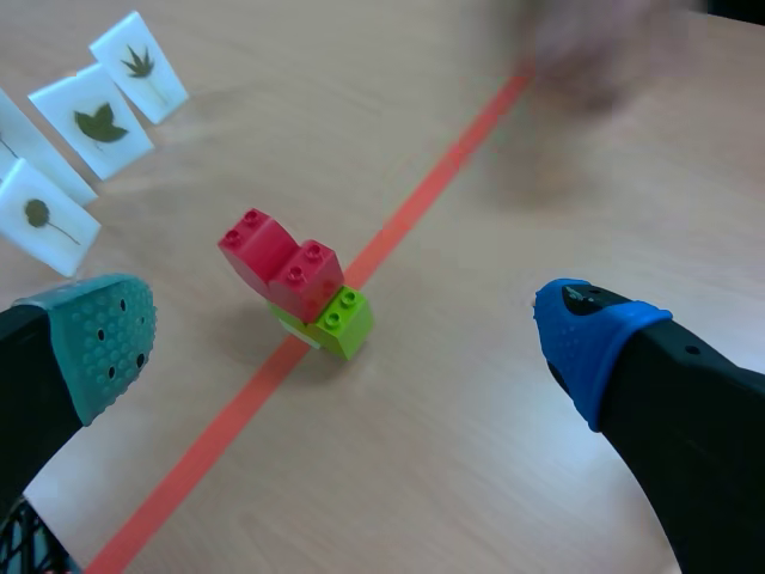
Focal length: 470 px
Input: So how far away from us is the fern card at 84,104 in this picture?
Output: Around 0.399m.
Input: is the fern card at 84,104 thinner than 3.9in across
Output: Yes.
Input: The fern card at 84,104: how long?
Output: Around 0.090m.
